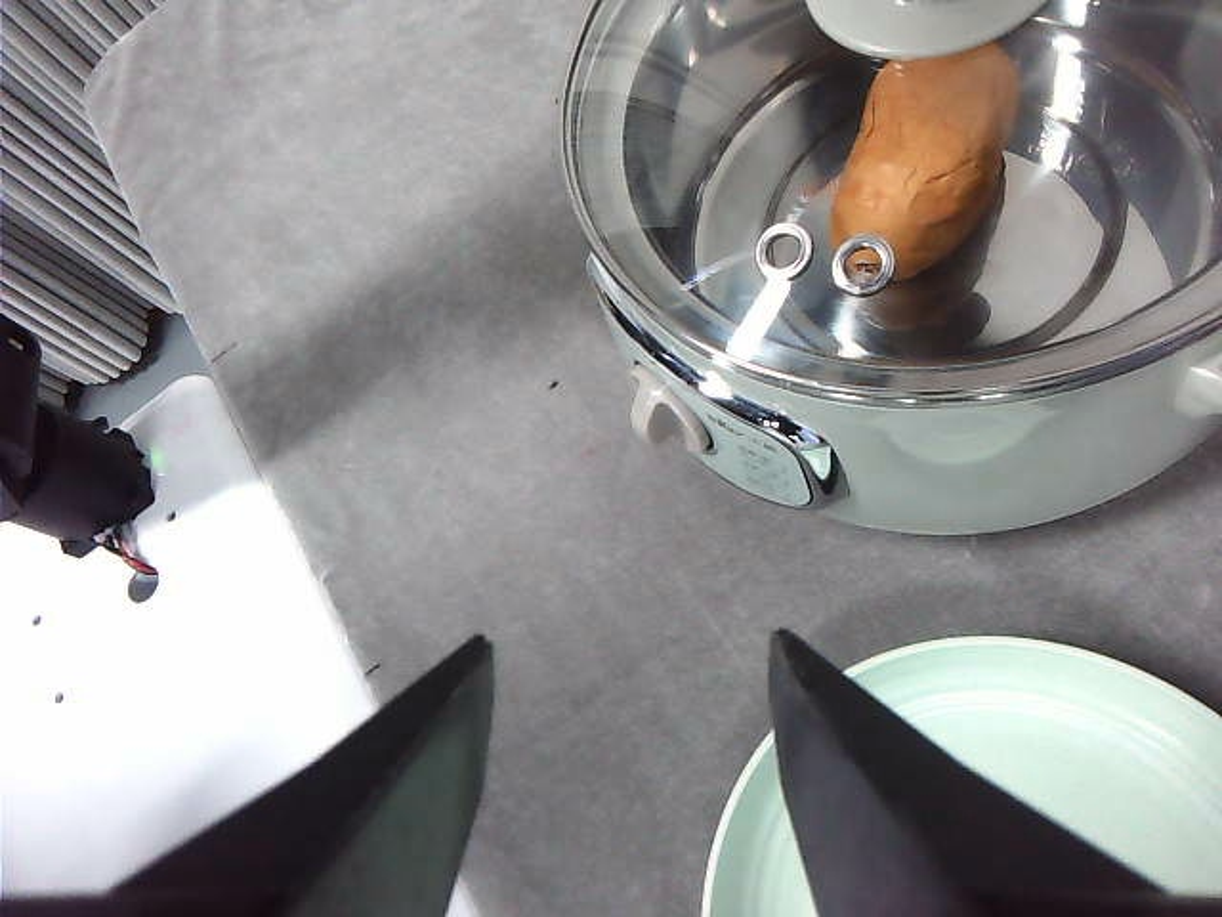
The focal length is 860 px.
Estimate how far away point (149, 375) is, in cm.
155.0
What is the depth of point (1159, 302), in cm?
22.3
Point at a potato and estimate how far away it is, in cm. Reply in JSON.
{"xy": [919, 182], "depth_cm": 29.1}
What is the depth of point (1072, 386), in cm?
21.6
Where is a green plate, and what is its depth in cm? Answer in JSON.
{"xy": [1093, 740], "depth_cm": 29.7}
